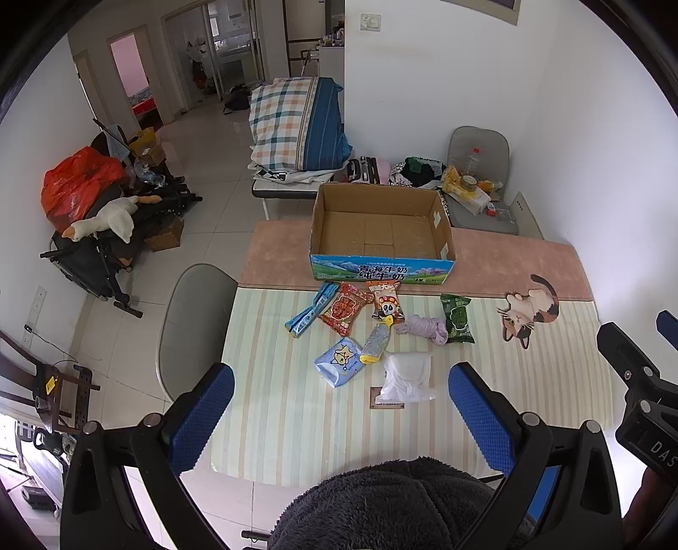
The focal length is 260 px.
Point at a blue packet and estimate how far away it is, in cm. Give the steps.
Location: (337, 365)
Edges: (330, 348), (352, 376)
Apparent size = sqrt((352 - 330)^2 + (376 - 348)^2) = 36 px
Actual size ≈ 7.5 cm
Depth = focal length * actual size / apparent size = 260 * 7.5 / 36 = 54.2 cm
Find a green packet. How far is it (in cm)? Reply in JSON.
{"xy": [453, 304], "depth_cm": 59.1}
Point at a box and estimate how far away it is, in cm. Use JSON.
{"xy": [368, 232], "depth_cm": 72.0}
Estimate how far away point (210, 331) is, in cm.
56.2
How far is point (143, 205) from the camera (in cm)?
134.7
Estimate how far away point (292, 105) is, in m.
1.065
